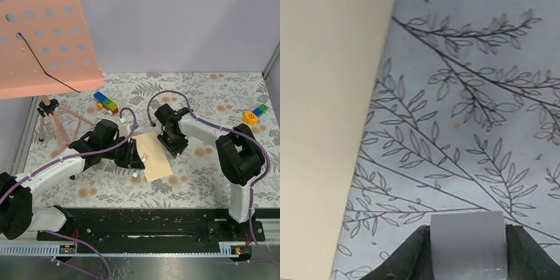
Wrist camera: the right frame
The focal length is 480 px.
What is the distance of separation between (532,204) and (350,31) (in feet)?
0.283

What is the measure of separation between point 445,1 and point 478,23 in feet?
0.034

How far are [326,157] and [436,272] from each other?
0.165 feet

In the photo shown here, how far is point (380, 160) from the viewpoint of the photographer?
0.156 metres

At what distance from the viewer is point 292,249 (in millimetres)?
181

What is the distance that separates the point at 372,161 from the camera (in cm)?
15.6

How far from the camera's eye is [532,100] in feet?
0.461

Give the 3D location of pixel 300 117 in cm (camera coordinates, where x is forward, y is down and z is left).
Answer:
(14.4, -0.6, 3.4)

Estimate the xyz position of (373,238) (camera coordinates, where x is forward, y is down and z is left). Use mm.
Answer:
(179, 37, 17)

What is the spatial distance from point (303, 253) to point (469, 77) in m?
0.095

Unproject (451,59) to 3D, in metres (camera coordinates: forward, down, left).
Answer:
(0.133, -0.022, -0.009)

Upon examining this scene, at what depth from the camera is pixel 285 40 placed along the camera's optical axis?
12.9 cm

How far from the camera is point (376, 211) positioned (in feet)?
0.559

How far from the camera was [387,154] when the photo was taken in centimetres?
15.4

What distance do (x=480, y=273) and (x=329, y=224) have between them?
0.202 ft

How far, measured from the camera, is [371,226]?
17.5 centimetres

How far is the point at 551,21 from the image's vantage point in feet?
0.412
